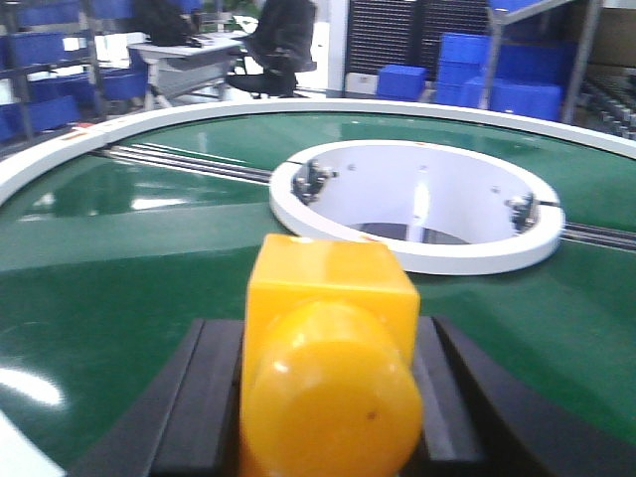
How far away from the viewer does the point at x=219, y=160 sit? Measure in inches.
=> Around 47.2 inches.
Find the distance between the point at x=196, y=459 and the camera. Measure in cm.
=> Around 7.5 centimeters.
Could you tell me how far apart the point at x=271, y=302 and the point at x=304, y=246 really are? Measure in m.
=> Around 0.024 meters.
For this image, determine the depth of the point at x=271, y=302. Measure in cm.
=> Around 9.5 centimeters.
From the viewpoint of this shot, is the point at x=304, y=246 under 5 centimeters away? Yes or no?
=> No.
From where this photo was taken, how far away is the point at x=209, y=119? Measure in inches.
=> Around 61.0 inches.
